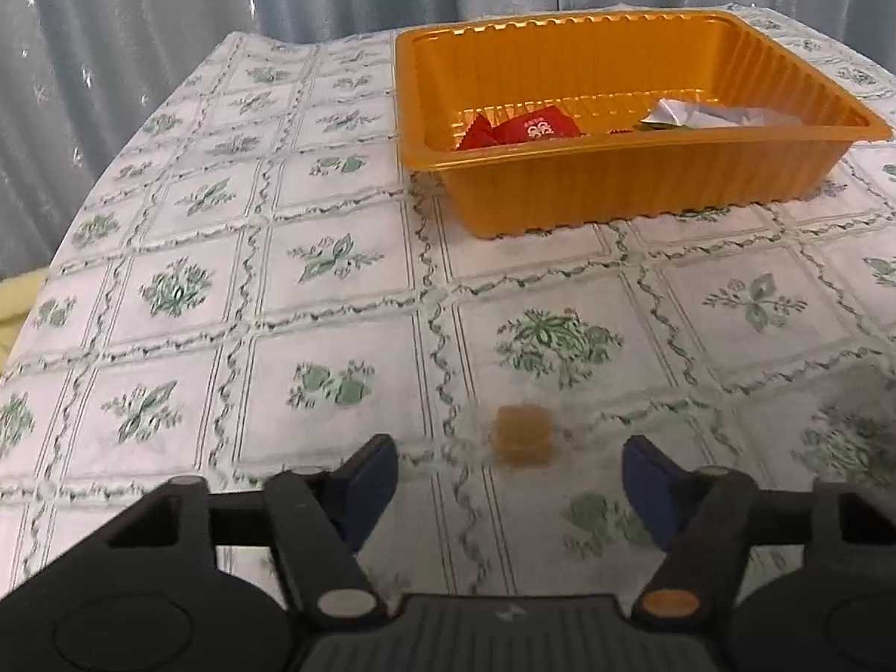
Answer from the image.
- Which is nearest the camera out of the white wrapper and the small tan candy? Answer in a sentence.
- Of the white wrapper and the small tan candy, the camera is closer to the small tan candy.
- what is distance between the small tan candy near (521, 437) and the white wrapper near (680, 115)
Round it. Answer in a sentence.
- Between the small tan candy and the white wrapper, the distance is 26 cm.
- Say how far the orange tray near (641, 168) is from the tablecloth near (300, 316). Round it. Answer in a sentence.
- Measured in 3D, the distance from the orange tray to the tablecloth is 18 cm.
